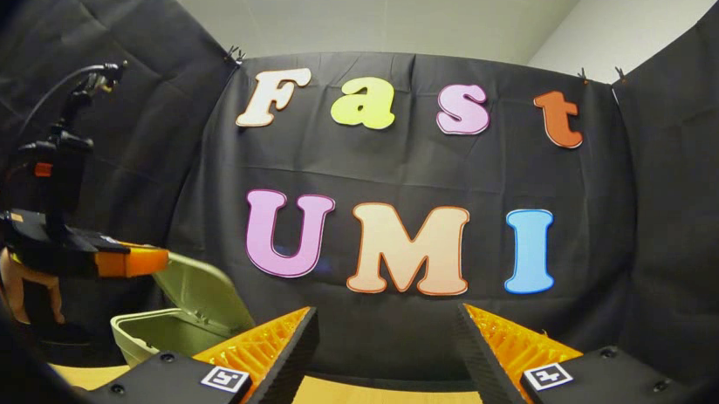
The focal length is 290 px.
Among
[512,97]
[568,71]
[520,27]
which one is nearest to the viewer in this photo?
[512,97]

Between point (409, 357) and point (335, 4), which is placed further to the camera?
point (335, 4)

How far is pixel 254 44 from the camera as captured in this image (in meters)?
2.332

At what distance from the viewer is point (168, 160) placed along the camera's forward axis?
90.1cm

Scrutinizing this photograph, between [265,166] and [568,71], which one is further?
[568,71]

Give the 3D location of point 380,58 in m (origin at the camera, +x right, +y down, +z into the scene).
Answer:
(0.077, -0.686, 1.079)

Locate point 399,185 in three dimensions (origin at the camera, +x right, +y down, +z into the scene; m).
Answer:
(0.126, -0.061, 0.902)

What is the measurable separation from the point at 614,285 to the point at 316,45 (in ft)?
9.796

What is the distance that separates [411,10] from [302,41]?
3.522 feet

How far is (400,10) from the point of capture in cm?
187.7

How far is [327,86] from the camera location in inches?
41.29

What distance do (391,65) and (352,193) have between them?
0.643 metres

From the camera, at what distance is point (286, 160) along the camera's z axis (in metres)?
0.960

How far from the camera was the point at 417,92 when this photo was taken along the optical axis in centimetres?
100.7

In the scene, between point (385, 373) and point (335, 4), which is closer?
point (385, 373)

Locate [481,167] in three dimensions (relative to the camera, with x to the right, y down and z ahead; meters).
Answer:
(0.397, -0.129, 0.879)

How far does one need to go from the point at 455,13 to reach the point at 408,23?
1.374ft

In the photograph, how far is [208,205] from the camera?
0.945 meters

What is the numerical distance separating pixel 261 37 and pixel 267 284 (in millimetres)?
2591

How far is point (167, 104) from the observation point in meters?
0.841

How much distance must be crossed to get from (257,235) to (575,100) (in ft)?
4.487

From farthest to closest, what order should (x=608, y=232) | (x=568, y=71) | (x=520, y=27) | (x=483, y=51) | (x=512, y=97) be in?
(x=483, y=51) → (x=520, y=27) → (x=568, y=71) → (x=512, y=97) → (x=608, y=232)

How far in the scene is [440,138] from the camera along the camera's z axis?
93.3cm
